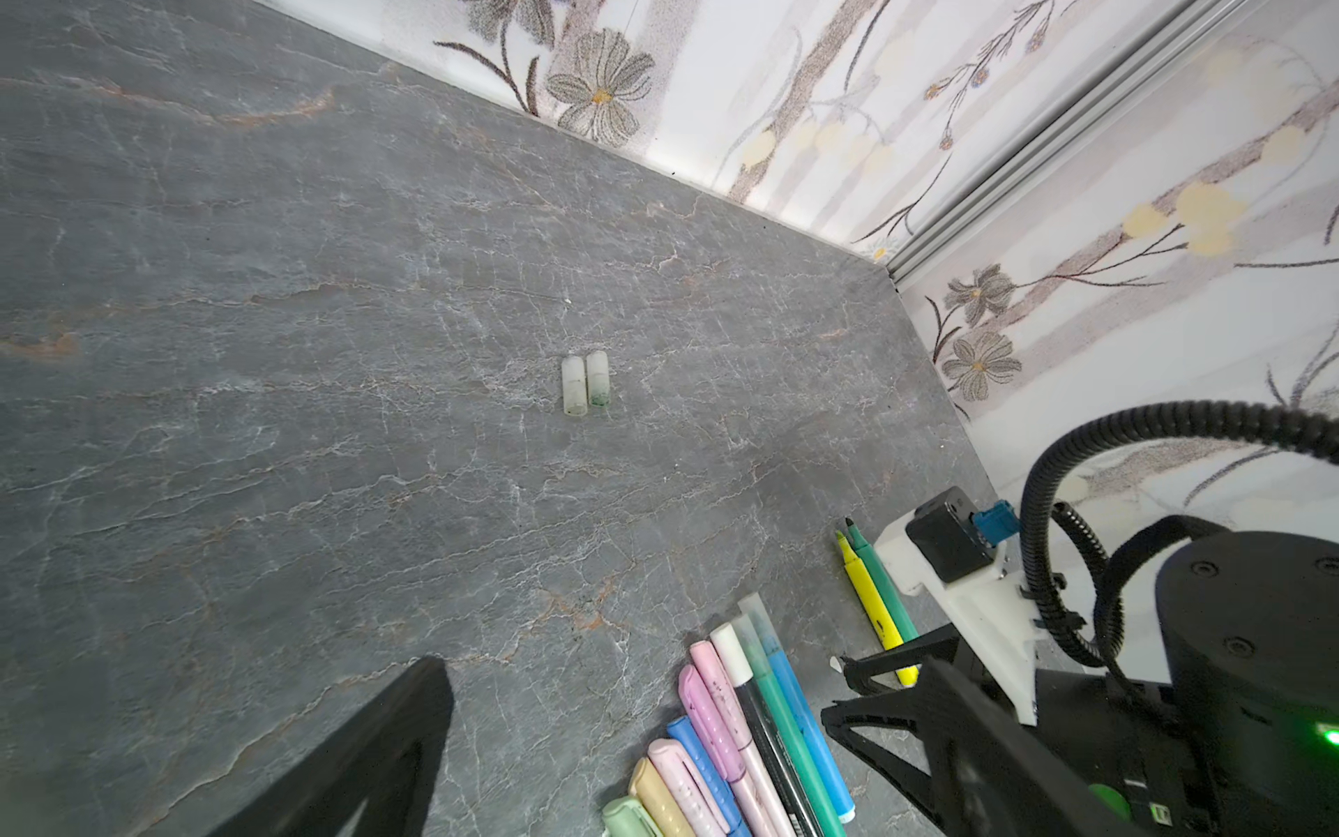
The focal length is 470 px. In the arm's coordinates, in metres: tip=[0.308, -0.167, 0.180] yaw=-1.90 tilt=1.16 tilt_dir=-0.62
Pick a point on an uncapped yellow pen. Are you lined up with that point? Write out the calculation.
Uncapped yellow pen: at (873, 593)
Going straight down, the gripper lands at: (470, 729)
Offset right in the image ≈ 0.288 m
Offset up in the image ≈ 0.093 m
Image right, in the arm's axes = (cos(yaw), sin(yaw)) = (cos(-1.90), sin(-1.90)) = (-0.323, -0.946)
Image up, in the arm's axes = (-sin(yaw), cos(yaw)) = (0.946, -0.323)
Move = offset right * image right + offset up * image up = 0.288 * (-0.323, -0.946) + 0.093 * (0.946, -0.323) = (-0.005, -0.302) m
Goal = tip + move = (0.308, -0.167) + (-0.005, -0.302) = (0.303, -0.469) m
Distance to move = sqrt((-0.005)^2 + (-0.302)^2) = 0.302 m
Lined up (within 0.02 m)? 0.302 >= 0.02, so no
